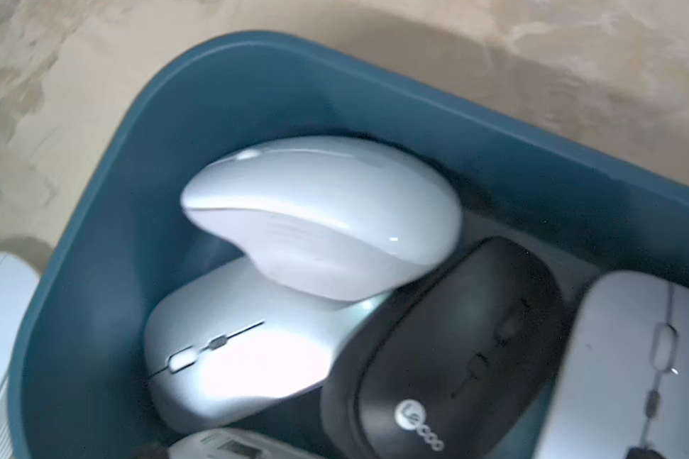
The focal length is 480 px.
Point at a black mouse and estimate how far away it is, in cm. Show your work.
Pixel: (443, 367)
Edge pixels: (384, 303), (512, 425)
Apparent span = √((512 - 384)² + (425 - 303)²) = 177 px
Physical span ≈ 6.0 cm
Distance = focal length × physical span / apparent span = 480 × 6.0 / 177 = 16.3 cm
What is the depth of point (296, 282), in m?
0.18
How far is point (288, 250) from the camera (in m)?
0.17
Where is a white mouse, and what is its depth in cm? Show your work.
Pixel: (339, 213)
Edge pixels: (186, 186), (456, 241)
Apparent span = √((456 - 186)² + (241 - 186)²) = 276 px
Physical span ≈ 10.5 cm
Distance = focal length × physical span / apparent span = 480 × 10.5 / 276 = 18.3 cm
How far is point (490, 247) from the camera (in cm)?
17.7
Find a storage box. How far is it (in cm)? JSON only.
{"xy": [258, 86], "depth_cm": 18.9}
